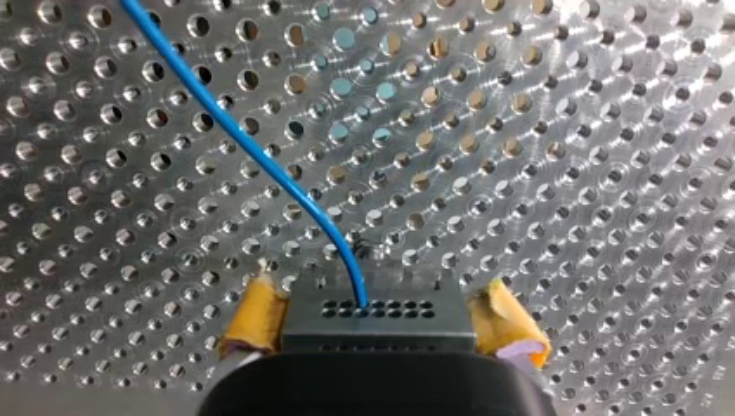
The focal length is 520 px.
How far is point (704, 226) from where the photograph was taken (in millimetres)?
260

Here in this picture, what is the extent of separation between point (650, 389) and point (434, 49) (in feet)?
0.756

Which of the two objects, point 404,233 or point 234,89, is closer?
point 234,89

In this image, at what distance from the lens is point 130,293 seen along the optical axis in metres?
0.270

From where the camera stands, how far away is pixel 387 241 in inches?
10.27

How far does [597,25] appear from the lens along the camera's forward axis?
220 mm

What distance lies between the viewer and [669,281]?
272 mm

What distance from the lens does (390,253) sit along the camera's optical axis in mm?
264

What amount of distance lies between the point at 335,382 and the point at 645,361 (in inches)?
10.69

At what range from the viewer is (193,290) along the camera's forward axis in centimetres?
27.1

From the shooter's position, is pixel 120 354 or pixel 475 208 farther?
pixel 120 354

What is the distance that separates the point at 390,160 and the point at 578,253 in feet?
0.354

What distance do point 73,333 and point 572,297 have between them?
0.265 meters

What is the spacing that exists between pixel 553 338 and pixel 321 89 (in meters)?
0.182

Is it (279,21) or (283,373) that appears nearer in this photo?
(283,373)

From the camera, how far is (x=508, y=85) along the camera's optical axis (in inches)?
9.05

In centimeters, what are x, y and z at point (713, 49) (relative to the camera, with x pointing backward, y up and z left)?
(-22.5, 7.5, -14.8)

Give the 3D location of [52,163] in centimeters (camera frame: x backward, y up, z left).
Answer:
(-24.1, 2.7, 14.5)

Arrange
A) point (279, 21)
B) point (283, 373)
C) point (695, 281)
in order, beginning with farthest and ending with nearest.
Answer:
point (695, 281)
point (279, 21)
point (283, 373)

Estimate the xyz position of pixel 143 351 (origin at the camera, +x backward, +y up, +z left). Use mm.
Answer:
(-285, -70, 123)

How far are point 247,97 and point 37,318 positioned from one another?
0.167 m

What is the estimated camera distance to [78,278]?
0.265 metres

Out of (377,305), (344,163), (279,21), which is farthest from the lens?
(344,163)
